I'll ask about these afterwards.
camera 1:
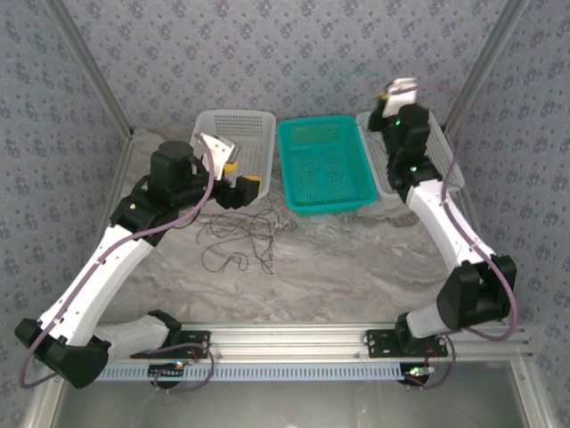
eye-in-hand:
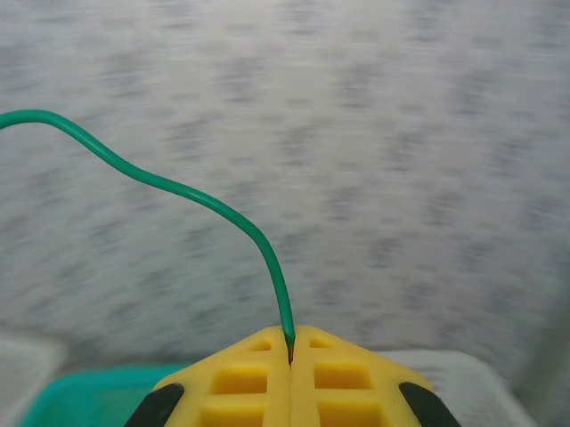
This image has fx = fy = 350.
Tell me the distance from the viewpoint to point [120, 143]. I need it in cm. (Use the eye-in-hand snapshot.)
roughly 37.8cm

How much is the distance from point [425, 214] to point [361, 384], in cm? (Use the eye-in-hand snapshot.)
roughly 37.0cm

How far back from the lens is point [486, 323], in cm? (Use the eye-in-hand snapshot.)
roughly 48.0cm

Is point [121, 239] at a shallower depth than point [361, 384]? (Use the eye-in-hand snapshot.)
no

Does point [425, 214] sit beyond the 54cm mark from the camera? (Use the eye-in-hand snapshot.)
no

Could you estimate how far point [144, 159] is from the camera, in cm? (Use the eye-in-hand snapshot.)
roughly 38.5cm

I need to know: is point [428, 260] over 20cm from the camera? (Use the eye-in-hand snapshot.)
yes

